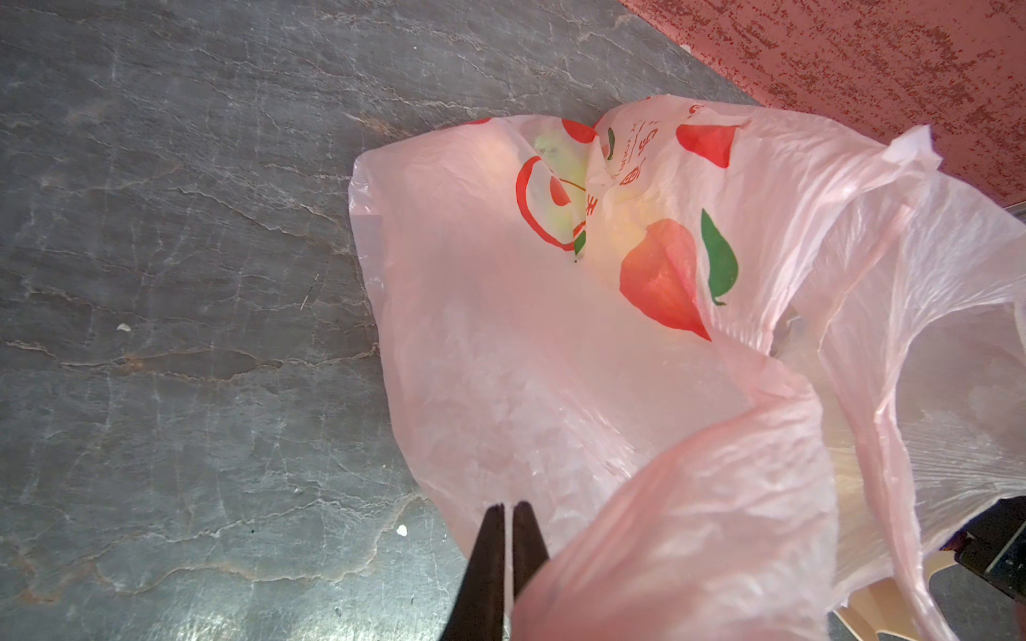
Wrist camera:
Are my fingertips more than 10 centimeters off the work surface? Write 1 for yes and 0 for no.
1.
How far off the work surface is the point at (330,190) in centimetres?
0
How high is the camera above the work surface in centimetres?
26
